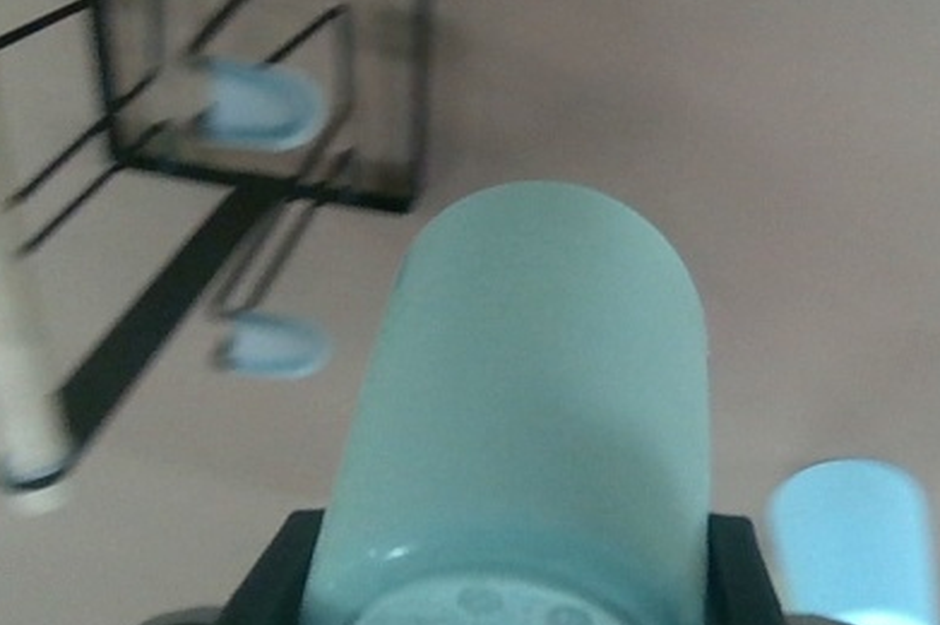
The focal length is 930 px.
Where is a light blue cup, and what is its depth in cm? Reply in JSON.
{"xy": [503, 614], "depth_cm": 12.1}
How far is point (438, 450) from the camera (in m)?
0.132
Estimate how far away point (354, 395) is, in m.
0.456
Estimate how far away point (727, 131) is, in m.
0.367
